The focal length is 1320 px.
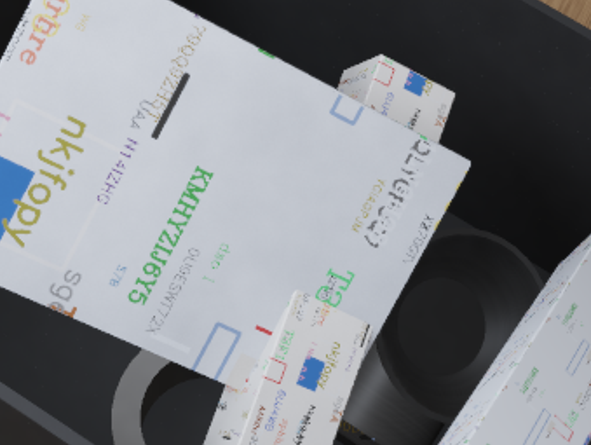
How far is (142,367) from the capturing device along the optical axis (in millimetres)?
706

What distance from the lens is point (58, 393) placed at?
74.5cm

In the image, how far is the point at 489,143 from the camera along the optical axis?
73.9cm

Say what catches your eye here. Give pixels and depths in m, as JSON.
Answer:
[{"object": "box", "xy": [541, 400], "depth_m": 0.513}, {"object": "book", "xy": [178, 178], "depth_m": 0.554}, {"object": "bowl", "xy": [455, 318], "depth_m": 0.650}]

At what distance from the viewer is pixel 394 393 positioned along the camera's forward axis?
2.117 ft

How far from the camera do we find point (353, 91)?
24.33 inches

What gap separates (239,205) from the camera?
1.847 ft

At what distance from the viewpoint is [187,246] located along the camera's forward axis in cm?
56.2
